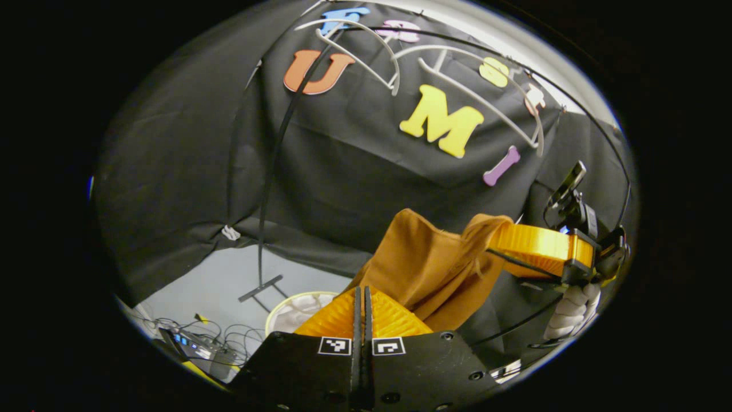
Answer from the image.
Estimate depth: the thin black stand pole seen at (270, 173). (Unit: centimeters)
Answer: Its depth is about 43.7 cm.
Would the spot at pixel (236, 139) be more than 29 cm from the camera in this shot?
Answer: Yes
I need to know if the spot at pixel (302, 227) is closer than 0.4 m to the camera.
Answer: No
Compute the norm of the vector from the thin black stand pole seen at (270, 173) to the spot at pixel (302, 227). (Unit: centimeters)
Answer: Close to 62.8 cm.
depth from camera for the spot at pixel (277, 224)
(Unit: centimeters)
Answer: Estimated at 103.0 cm.
